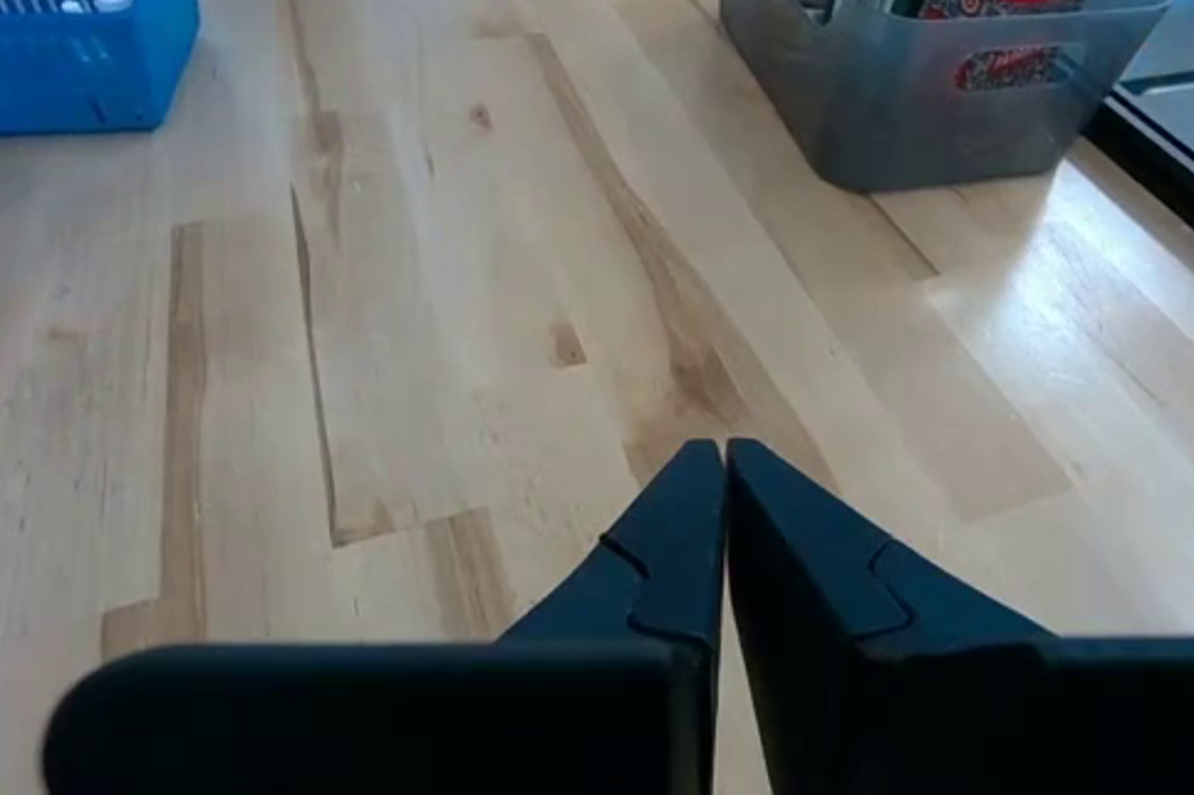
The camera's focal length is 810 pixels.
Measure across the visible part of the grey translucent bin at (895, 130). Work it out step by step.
Actual size ≈ 18.2 cm
Edge pixels: (735, 46), (1134, 49)
Size in the image = √((1134 - 735)² + (49 - 46)²) = 399 px
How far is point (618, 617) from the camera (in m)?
0.061
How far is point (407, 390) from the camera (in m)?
0.262
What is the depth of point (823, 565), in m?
0.070
